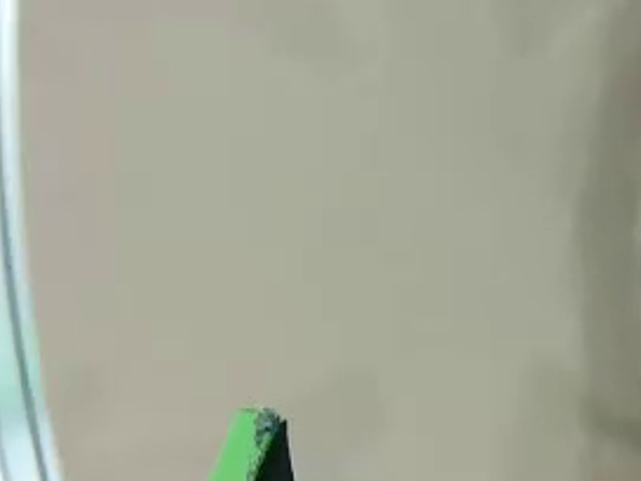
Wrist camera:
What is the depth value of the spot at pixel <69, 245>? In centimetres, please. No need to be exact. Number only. 29
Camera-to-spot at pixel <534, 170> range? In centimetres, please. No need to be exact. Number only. 25
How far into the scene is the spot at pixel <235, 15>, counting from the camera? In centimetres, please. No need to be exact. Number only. 27
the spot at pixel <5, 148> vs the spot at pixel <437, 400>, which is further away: spot at pixel <5, 148>
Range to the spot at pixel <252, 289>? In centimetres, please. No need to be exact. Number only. 28
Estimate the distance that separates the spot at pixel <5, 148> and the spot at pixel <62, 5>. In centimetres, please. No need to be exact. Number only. 20
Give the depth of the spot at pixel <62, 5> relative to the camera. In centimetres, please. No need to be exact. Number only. 28
